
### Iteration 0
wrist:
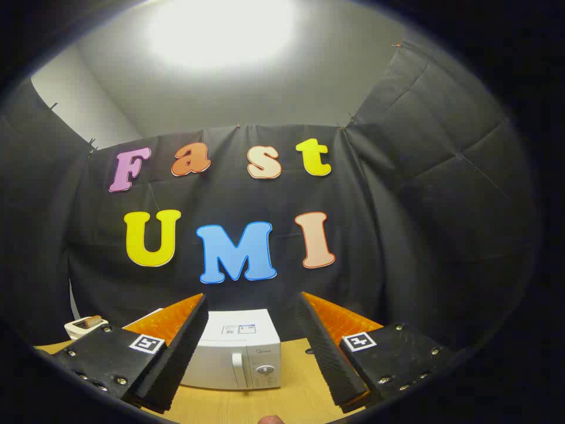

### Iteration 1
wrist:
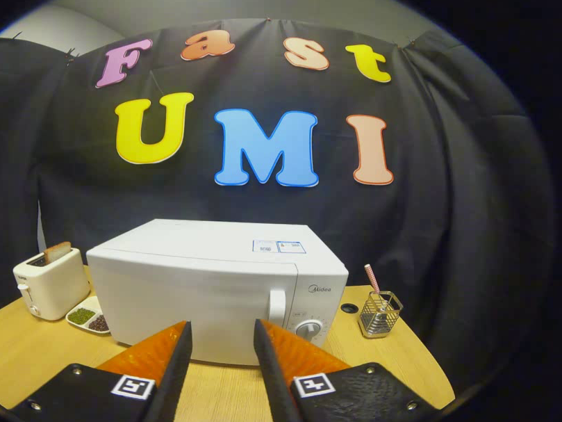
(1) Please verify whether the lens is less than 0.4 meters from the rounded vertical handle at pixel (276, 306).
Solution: Yes.
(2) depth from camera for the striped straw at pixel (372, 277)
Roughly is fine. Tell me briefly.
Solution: Roughly 0.46 meters from the viewpoint.
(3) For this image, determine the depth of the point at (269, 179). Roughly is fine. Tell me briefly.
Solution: Roughly 0.75 meters from the viewpoint.
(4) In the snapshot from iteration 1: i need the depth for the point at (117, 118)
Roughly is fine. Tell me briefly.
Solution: 0.66 meters or so.
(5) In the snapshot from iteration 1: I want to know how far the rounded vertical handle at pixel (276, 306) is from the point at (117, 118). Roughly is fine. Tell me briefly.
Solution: approx 0.93 meters
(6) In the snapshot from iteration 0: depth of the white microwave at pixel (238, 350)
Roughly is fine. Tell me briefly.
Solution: I'd say 0.28 meters.
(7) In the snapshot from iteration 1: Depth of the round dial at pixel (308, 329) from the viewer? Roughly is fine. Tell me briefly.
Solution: 0.28 meters from the camera.
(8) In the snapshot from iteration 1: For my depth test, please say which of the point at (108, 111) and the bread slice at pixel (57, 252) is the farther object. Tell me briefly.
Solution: The point at (108, 111) is the farther one.
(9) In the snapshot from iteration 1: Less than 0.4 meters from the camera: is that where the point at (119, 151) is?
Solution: No.
